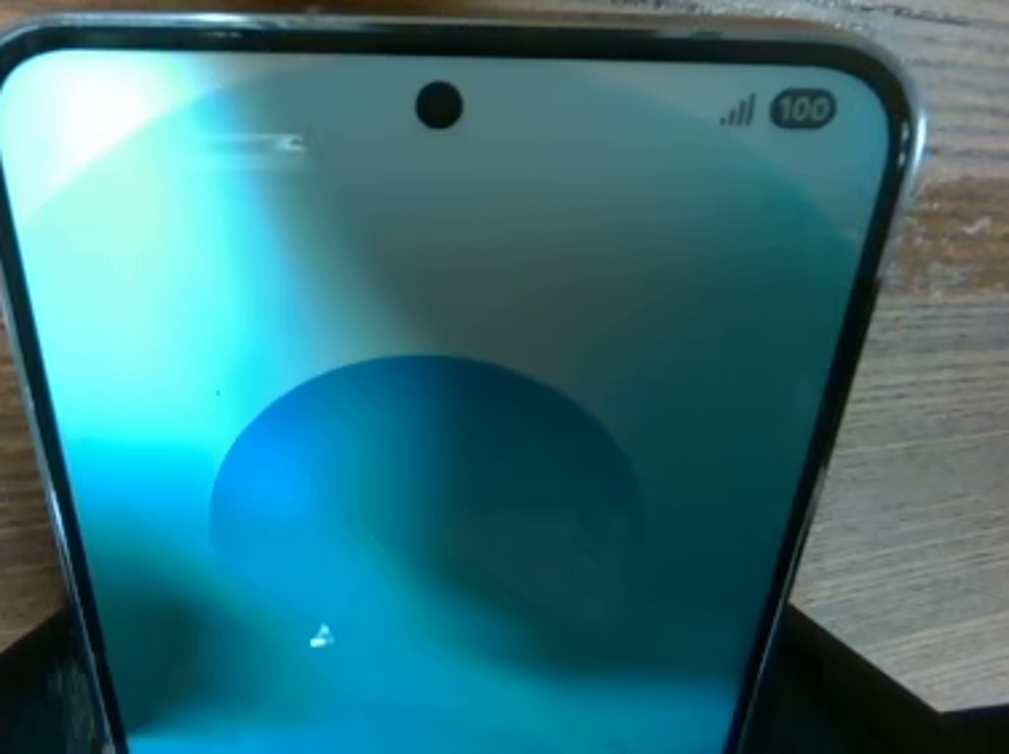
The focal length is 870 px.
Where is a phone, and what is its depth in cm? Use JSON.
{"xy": [437, 266], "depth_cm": 6.4}
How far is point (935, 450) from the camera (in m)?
0.14
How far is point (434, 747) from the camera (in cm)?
8.5
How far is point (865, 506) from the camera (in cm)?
14.2
